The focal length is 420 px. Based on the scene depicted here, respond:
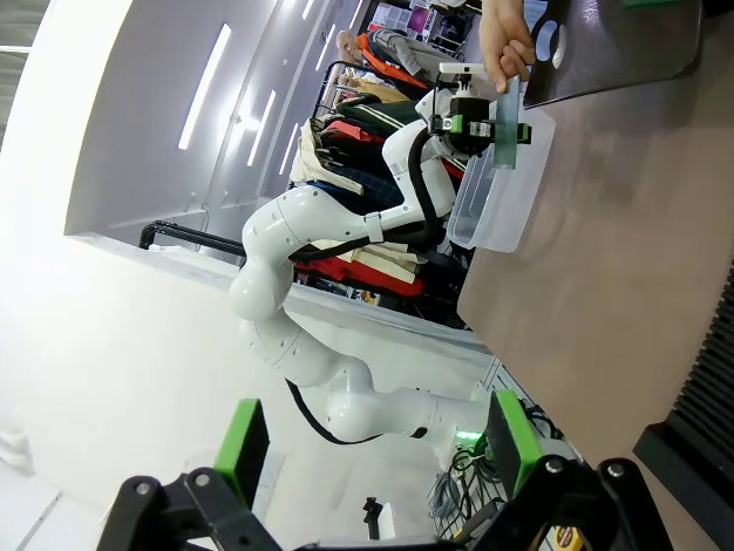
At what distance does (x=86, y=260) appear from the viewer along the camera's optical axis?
1.875m

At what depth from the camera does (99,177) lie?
6.668 ft

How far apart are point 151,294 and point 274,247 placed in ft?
4.838

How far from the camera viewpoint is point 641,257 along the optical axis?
17.28 inches

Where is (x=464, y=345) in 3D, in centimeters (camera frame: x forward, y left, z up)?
(218.0, -51.7, -36.8)

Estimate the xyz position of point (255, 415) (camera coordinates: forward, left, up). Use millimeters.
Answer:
(135, 38, -47)

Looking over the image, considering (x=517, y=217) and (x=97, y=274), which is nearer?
(x=517, y=217)

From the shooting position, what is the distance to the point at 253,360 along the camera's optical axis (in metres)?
2.005

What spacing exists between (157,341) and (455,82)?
1.926 meters

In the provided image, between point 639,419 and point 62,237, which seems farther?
point 62,237

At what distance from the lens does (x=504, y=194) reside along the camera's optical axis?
0.750 metres

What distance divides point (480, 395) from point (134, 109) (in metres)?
2.423

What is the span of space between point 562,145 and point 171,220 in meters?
3.376

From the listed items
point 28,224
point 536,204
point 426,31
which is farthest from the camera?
point 426,31

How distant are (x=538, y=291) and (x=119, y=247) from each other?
206.5 centimetres

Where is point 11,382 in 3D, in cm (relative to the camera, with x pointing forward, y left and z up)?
(197.7, 230.4, -67.7)

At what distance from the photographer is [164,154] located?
2.860m

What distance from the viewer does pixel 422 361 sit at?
2056mm

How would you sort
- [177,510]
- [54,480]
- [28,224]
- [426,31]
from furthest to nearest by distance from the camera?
[426,31] → [54,480] → [28,224] → [177,510]

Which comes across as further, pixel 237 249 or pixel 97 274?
pixel 237 249

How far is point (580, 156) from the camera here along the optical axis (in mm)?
640

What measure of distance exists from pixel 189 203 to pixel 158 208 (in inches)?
27.58

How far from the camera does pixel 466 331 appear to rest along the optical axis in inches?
97.44
